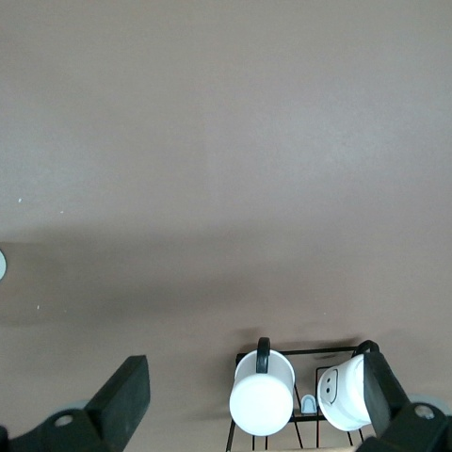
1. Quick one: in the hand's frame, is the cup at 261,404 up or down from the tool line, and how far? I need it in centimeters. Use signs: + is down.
21.6
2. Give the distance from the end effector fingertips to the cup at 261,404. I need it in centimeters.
37.3
